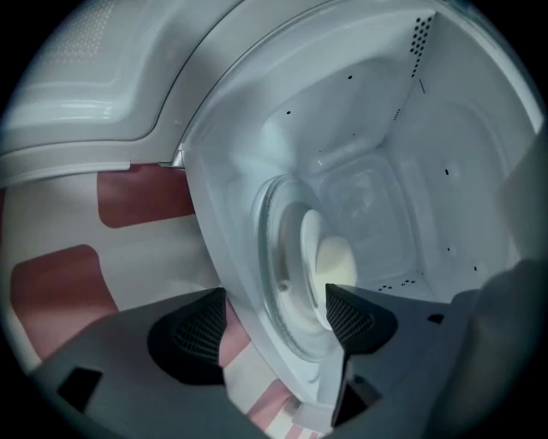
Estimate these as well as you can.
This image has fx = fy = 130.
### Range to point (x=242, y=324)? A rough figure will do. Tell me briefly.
The z-distance from the camera to point (x=242, y=324) is 3 inches.

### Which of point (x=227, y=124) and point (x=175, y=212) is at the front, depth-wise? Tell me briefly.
Comparing point (x=227, y=124) and point (x=175, y=212), the smaller distance from the camera belongs to point (x=227, y=124).

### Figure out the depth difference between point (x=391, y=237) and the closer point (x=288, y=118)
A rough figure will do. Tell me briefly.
The camera's distance to point (x=391, y=237) is greater than its distance to point (x=288, y=118) by 5 inches.

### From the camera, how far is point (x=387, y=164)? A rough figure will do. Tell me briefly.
The distance from the camera to point (x=387, y=164) is 8 inches.

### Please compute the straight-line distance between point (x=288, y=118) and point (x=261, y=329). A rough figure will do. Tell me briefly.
Point (x=261, y=329) lies at a distance from point (x=288, y=118) of about 7 inches.

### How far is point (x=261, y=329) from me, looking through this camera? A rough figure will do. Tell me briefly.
Point (x=261, y=329) sits 3 inches from the camera.

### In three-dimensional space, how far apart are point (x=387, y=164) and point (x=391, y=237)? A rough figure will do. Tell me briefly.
The actual distance between point (x=387, y=164) and point (x=391, y=237) is close to 6 inches.

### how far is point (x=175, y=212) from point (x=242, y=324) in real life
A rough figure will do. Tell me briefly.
The distance of point (x=242, y=324) from point (x=175, y=212) is about 4 inches.

